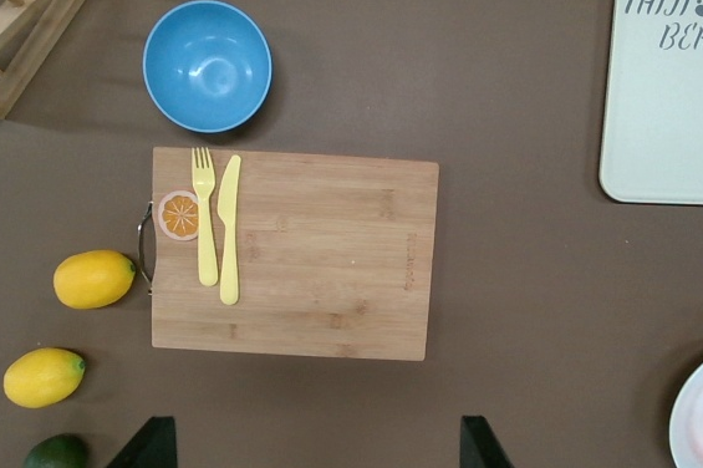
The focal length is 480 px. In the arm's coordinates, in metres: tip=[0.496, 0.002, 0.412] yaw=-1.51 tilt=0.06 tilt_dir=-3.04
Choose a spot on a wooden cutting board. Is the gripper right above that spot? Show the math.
Wooden cutting board: pixel (336, 229)
Where the gripper would land: (340, 247)
Error right in the picture ~ -0.004 m
Error up in the picture ~ 0.021 m
Picture right, in the arm's axes = (cos(yaw), sin(yaw)) = (cos(-1.51), sin(-1.51)) = (0.061, -0.998)
Picture up, in the arm's axes = (-sin(yaw), cos(yaw)) = (0.998, 0.061)
Move = error right * picture right + error up * picture up = -0.004 * (0.061, -0.998) + 0.021 * (0.998, 0.061) = (0.021, 0.005) m
New position = tip + move = (0.496, 0.002) + (0.021, 0.005) = (0.517, 0.007) m
Distance to move = sqrt(0.021**2 + 0.005**2) = 0.022 m
Lined up (within 0.02 m)? 0.022 >= 0.02, so no
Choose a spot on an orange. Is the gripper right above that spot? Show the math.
Orange: pixel (178, 210)
Where the gripper would land: (340, 247)
Error right in the picture ~ -0.185 m
Error up in the picture ~ 0.047 m
Picture right, in the arm's axes = (cos(yaw), sin(yaw)) = (cos(-1.51), sin(-1.51)) = (0.061, -0.998)
Picture up, in the arm's axes = (-sin(yaw), cos(yaw)) = (0.998, 0.061)
Move = error right * picture right + error up * picture up = -0.185 * (0.061, -0.998) + 0.047 * (0.998, 0.061) = (0.036, 0.187) m
New position = tip + move = (0.496, 0.002) + (0.036, 0.187) = (0.532, 0.189) m
Distance to move = sqrt(0.036**2 + 0.187**2) = 0.190 m
Lined up (within 0.02 m)? 0.190 >= 0.02, so no
